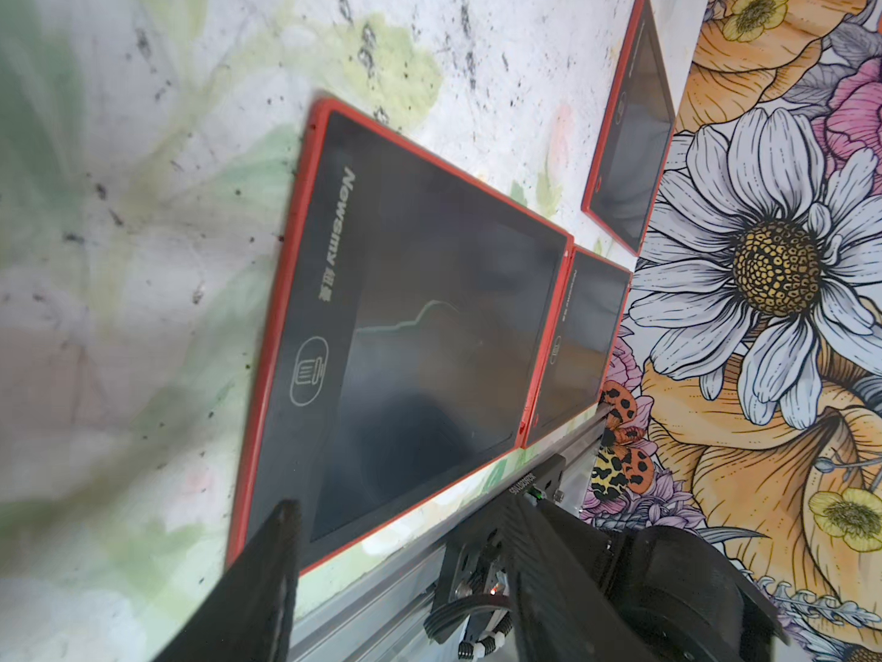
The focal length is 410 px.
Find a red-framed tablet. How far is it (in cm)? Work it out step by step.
Position in the image: (405, 351)
Opposite edges: (368, 534), (444, 162)
Apparent size = √((444 - 368)² + (534 - 162)²) = 380 px
Actual size ≈ 14.4 cm
Depth = focal length · actual size / apparent size = 410 · 14.4 / 380 = 15.5 cm
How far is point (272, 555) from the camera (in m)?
0.077
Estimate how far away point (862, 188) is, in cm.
43.7
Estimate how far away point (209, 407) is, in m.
0.106
